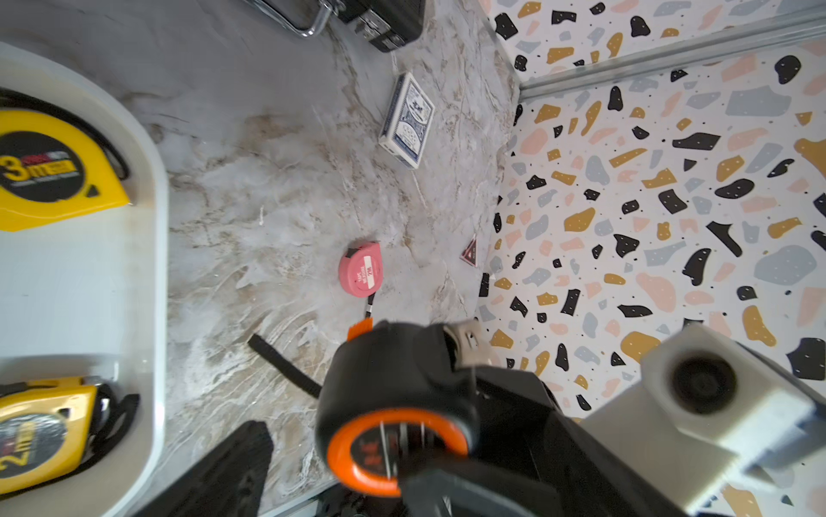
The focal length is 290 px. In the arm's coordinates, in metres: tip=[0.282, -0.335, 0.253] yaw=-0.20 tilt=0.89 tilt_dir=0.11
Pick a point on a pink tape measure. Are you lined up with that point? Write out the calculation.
Pink tape measure: at (359, 268)
Where the gripper would land if it went straight down: (408, 433)
Offset right in the image ≈ 0.162 m, ignoring height (the point only appears left of the landing spot because of the viewpoint)
Offset up in the image ≈ -0.007 m, ignoring height (the point only appears above the landing spot because of the viewpoint)
Image right, in the arm's axes = (cos(yaw), sin(yaw)) = (cos(-0.20), sin(-0.20)) = (0.980, -0.199)
Image up, in the arm's axes = (-sin(yaw), cos(yaw)) = (0.199, 0.980)
Move = offset right × image right + offset up × image up = 0.162 × (0.980, -0.199) + (-0.007) × (0.199, 0.980) = (0.157, -0.039) m
Goal = tip + move = (0.282, -0.335) + (0.157, -0.039) = (0.439, -0.374) m
Distance to move = √(0.157² + (-0.039)²) = 0.162 m
Lined up (within 0.02 m)? 0.162 ≥ 0.02, so no
